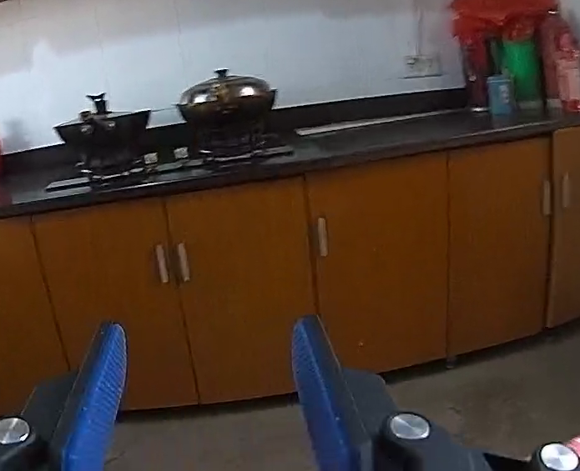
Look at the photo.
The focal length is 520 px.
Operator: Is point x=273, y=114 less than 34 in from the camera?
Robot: nope
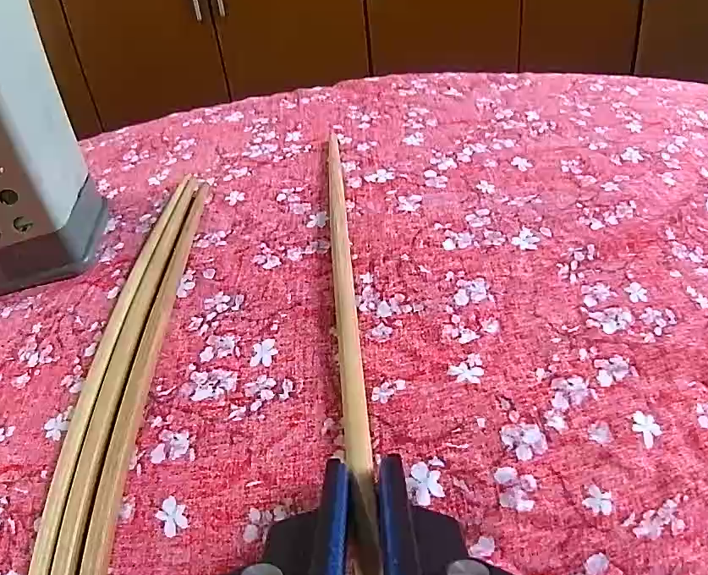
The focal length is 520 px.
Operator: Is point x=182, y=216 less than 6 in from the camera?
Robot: nope
